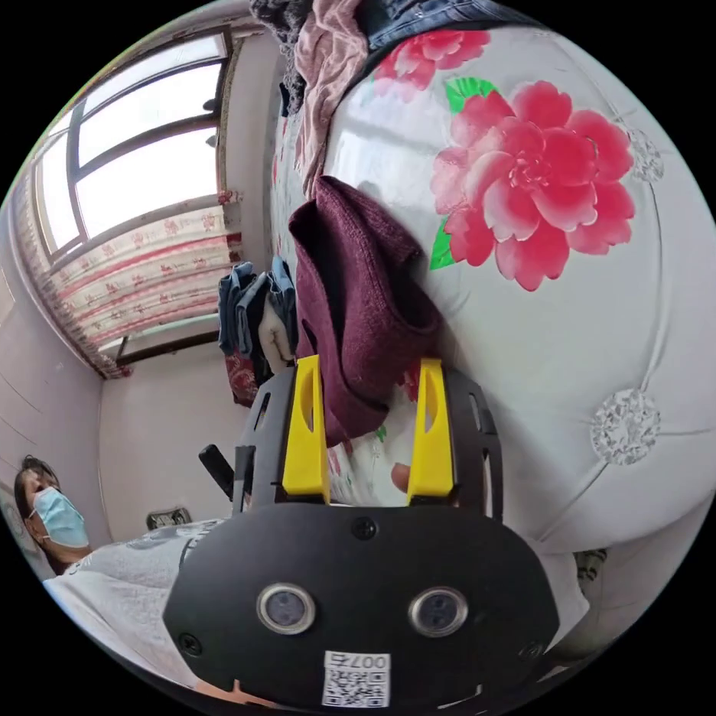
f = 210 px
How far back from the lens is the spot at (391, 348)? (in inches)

Approx. 5.7 inches.

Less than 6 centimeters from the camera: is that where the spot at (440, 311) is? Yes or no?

No.

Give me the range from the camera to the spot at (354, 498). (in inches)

Approx. 19.1 inches.

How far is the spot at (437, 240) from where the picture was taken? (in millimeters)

Approx. 131 millimeters.

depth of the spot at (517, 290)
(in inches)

Approx. 3.5 inches.

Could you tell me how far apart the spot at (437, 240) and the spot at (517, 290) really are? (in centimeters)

Approx. 6.9 centimeters.

